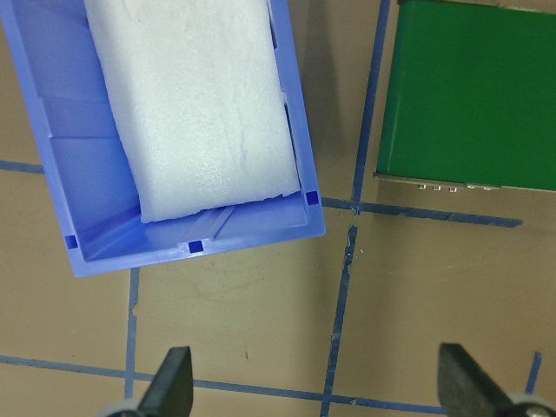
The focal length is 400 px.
How much higher or lower than the tool line is the white foam @ column 195, row 95, as seen by the wrist camera (inches)?

5.6 inches up

Lateral offset, tool tip to the white foam @ column 195, row 95 (inches)?

3.8 inches to the left

Camera-to-white foam @ column 195, row 95 range (inches)?

15.6 inches

